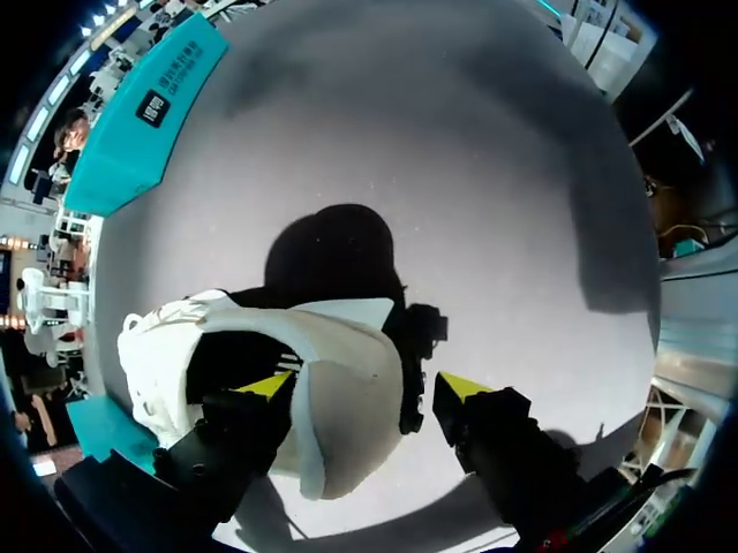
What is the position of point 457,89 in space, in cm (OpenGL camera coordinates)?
(8.9, 19.0, -17.2)

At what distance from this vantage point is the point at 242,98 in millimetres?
222

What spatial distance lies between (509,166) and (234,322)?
218 millimetres

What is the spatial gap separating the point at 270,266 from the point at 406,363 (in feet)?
0.429

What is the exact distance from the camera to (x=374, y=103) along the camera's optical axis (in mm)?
186

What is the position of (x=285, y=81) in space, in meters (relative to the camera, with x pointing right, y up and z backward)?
(-0.100, 0.248, -0.211)

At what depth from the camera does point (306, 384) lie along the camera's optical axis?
0.224 ft

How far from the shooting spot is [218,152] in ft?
0.713

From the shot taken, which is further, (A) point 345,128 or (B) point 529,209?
(A) point 345,128

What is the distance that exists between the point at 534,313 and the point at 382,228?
13.2 cm

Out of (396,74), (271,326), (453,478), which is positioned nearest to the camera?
(271,326)

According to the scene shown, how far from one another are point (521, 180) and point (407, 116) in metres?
0.112

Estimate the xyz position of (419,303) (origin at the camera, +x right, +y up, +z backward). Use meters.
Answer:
(0.036, -0.015, -0.167)

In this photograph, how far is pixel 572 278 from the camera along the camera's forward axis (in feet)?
0.473

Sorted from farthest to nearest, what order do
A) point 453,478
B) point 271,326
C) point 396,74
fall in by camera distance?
1. point 396,74
2. point 453,478
3. point 271,326

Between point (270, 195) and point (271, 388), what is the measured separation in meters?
0.171

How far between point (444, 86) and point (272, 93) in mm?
197

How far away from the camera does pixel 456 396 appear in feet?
0.259

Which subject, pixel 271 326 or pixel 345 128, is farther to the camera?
pixel 345 128

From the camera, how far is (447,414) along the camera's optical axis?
0.261ft

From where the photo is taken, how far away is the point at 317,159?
19.0cm

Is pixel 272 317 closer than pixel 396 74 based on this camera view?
Yes

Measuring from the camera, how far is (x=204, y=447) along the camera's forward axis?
4.7 centimetres
